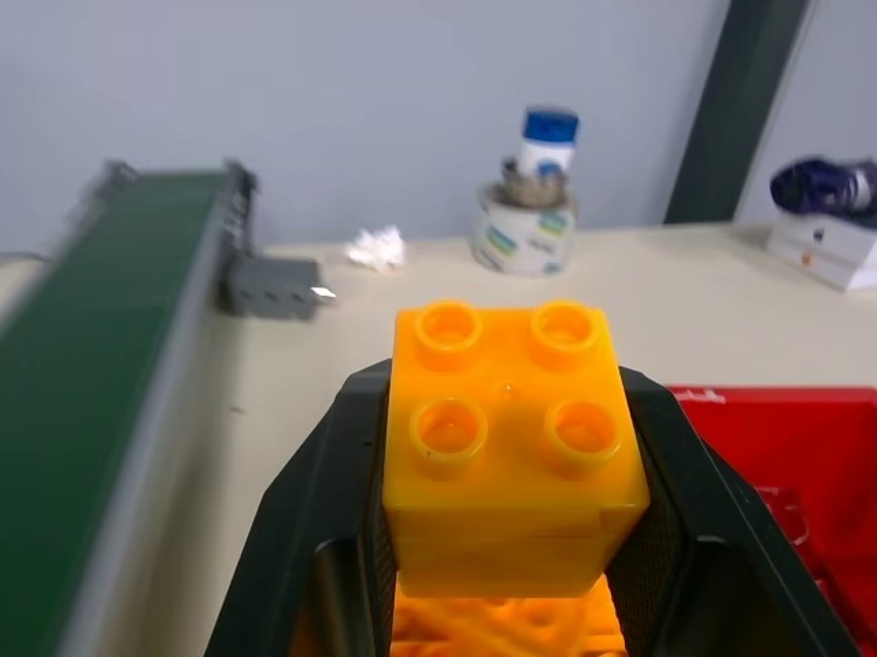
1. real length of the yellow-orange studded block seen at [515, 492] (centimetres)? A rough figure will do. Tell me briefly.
Probably 4 centimetres.
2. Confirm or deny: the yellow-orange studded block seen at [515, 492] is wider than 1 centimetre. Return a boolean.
true
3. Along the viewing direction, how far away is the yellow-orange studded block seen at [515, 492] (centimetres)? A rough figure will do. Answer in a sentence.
It's about 6 centimetres away.
